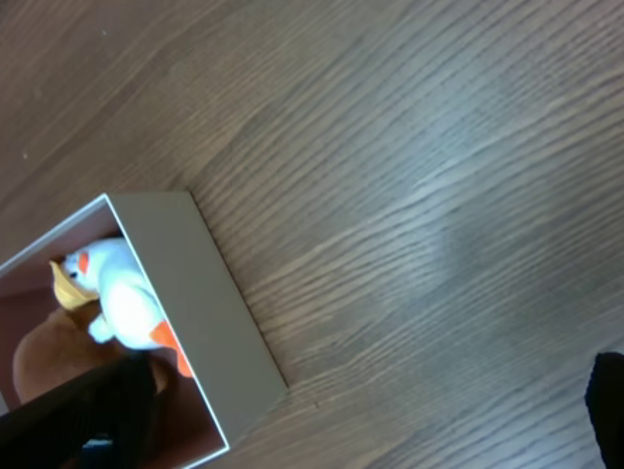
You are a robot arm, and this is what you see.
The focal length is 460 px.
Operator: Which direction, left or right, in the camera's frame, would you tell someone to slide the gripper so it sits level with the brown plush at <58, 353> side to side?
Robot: left
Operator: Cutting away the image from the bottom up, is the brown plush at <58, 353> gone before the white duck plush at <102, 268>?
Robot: yes
